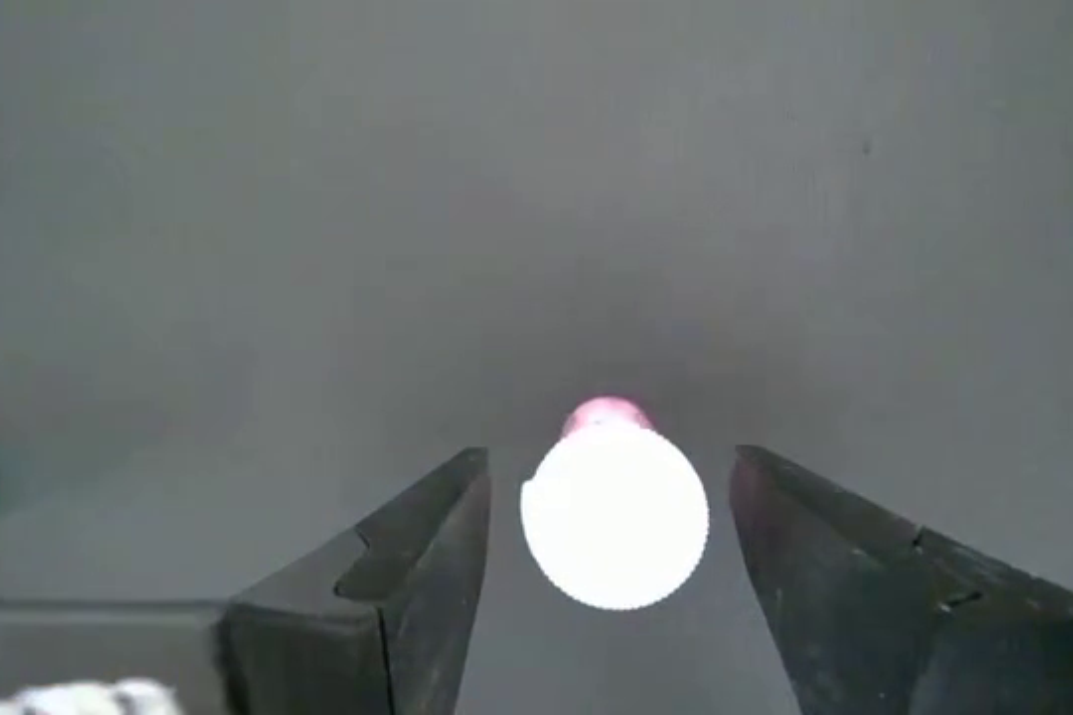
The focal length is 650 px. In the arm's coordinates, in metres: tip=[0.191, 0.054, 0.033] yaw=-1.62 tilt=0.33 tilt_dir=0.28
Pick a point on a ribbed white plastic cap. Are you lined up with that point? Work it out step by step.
Ribbed white plastic cap: at (614, 519)
Spot straight below the gripper: (609, 469)
Gap right in the image ~ 0.001 m
Gap up in the image ~ -0.003 m
Image right, in the arm's axes = (cos(yaw), sin(yaw)) = (cos(-1.62), sin(-1.62)) = (-0.049, -0.999)
Image up, in the arm's axes = (-sin(yaw), cos(yaw)) = (0.999, -0.049)
Move = gap right * image right + gap up * image up = 0.001 * (-0.049, -0.999) + (-0.003) * (0.999, -0.049) = (-0.003, -0.001) m
Target = tip + move = (0.191, 0.054) + (-0.003, -0.001) = (0.188, 0.053) m
Distance to move = sqrt((-0.003)**2 + (-0.001)**2) = 0.003 m
Lined up (within 0.02 m)? 0.003 < 0.02, so yes
